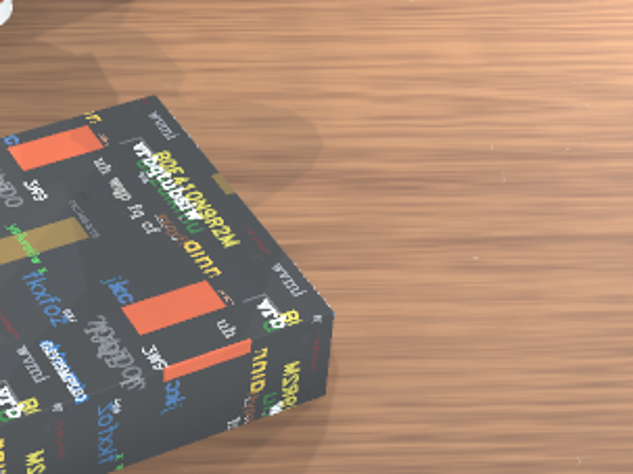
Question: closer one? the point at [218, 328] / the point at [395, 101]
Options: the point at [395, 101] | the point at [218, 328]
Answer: the point at [218, 328]

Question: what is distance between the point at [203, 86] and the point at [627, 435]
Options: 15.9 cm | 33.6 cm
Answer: 33.6 cm

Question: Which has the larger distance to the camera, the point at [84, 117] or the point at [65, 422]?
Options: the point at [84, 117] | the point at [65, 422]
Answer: the point at [84, 117]

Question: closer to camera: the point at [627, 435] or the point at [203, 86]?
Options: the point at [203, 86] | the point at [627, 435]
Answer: the point at [627, 435]

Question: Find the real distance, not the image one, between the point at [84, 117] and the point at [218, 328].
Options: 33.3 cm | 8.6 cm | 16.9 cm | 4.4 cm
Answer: 16.9 cm

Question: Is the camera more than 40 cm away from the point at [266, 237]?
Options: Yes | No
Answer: Yes

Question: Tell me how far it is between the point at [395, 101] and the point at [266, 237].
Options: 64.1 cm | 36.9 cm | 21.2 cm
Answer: 21.2 cm

